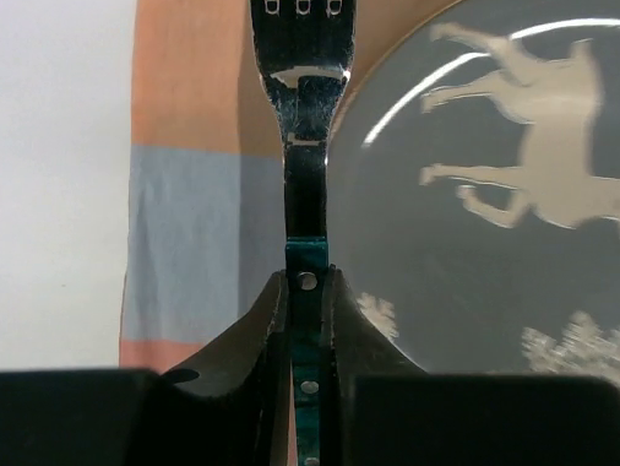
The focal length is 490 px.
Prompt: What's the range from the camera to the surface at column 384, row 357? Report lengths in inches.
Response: ~3.2 in

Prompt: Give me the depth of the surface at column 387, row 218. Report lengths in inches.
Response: ~9.1 in

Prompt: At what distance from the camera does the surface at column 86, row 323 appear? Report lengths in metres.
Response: ~0.285 m

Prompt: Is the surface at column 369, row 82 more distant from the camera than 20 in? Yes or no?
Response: No

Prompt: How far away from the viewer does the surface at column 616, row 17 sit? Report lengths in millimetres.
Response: ~188 mm

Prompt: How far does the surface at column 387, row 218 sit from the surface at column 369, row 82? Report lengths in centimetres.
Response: ~6.4 cm

